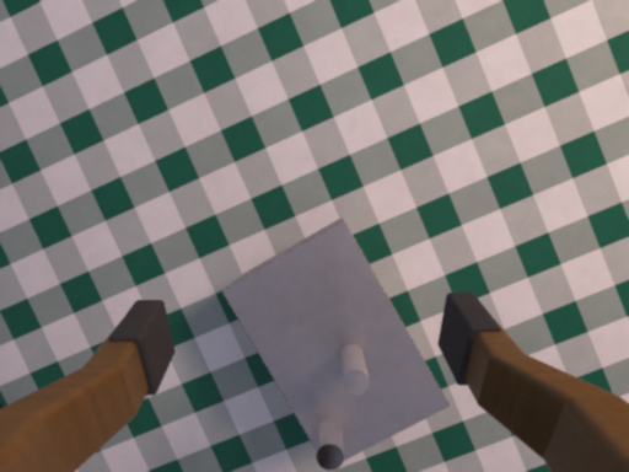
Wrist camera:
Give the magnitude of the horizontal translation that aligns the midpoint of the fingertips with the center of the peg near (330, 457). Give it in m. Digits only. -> 0.088
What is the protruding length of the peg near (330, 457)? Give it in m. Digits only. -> 0.021
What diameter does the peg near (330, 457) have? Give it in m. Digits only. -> 0.014
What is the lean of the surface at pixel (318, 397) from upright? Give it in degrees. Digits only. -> 90
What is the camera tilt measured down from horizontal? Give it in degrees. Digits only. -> 85
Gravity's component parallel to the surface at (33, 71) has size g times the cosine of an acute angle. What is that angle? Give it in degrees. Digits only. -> 90
